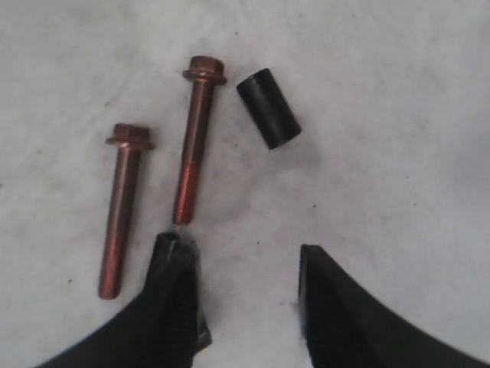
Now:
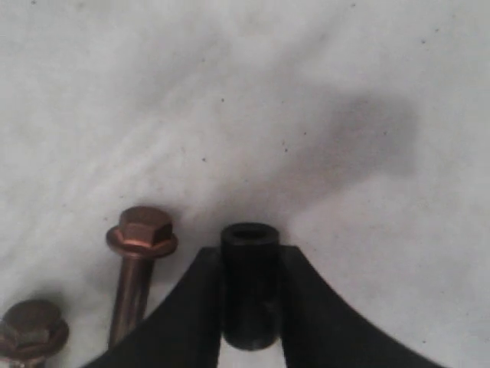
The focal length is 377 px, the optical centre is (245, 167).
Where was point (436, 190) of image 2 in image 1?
[392, 77]
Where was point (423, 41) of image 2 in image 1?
out of view
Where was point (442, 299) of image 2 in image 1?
[415, 172]
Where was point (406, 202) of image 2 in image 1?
[370, 87]
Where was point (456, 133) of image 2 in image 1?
[399, 31]
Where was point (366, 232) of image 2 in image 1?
[342, 113]
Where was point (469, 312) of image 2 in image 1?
[441, 184]
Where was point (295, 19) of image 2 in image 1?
out of view
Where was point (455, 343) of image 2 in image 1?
[434, 213]
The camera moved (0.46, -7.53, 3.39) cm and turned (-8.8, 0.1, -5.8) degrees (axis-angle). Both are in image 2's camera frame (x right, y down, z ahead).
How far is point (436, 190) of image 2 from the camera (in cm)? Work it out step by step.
Same point in image 1: (392, 77)
Lens distortion: small
With the camera's turn undone = (392, 77) rotated by (8.8, -0.1, 5.8) degrees = (410, 30)
Disparity in y = 30 - 190 = -160 px
Pixels from centre = 30 - 167 = -137 px
Depth = (focal length * move down - pixels from centre * move ahead) / disparity = (377 * (-7.53) - (-137) * 3.39) / (-160) = (-2838.81 - (-464.43)) / (-160) = -2374.38 / (-160) = 14.8 cm
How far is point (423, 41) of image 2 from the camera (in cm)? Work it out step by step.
Same point in image 1: out of view, so can't triangulate
Estimated depth: about 13.2 cm
